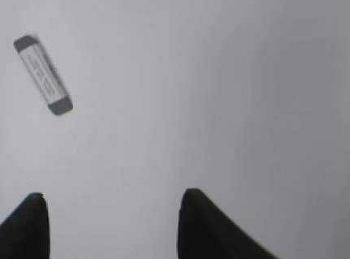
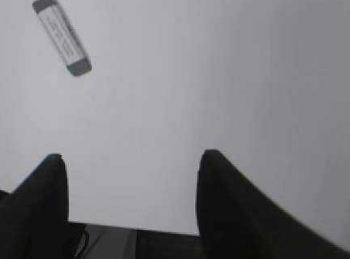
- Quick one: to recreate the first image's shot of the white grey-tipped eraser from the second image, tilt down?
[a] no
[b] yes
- a
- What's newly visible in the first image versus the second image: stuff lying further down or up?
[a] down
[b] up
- b
